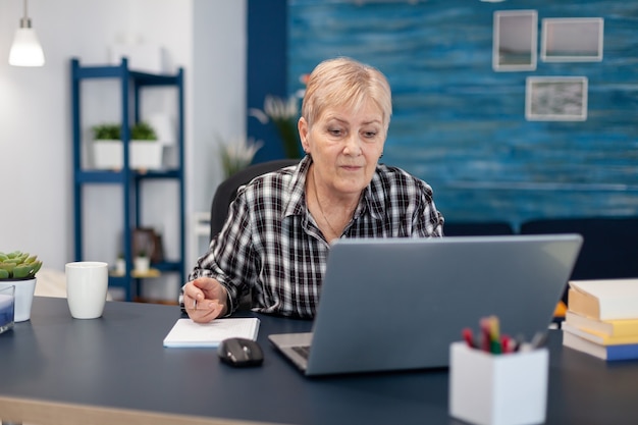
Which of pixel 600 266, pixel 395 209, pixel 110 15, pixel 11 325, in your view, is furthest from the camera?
pixel 110 15

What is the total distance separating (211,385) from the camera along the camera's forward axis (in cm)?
116

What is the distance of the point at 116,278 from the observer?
14.3ft

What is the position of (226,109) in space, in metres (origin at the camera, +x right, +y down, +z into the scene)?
(-0.56, -0.63, 4.98)

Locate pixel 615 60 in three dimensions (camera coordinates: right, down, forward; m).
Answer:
(1.60, -0.82, 4.42)

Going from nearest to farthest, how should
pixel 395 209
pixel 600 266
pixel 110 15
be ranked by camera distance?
pixel 395 209 < pixel 600 266 < pixel 110 15

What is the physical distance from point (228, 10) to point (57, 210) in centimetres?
160

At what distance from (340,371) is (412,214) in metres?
0.73

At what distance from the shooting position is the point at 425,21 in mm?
4672

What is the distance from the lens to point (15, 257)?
1.63 metres

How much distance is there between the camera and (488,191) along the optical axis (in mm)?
4609

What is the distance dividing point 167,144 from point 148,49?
53cm

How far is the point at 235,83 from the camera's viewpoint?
505 cm

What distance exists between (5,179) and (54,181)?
0.36m

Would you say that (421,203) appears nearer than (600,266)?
Yes

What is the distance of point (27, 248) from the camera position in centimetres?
403

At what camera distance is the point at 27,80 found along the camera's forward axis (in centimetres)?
400

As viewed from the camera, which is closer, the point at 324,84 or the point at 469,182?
the point at 324,84

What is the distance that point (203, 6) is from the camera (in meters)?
4.70

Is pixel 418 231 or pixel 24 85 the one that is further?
pixel 24 85

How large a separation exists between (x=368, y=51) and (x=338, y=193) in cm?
311

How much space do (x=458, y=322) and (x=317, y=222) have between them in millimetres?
712

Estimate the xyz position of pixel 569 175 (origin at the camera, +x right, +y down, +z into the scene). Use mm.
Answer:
(1379, -202, 4508)
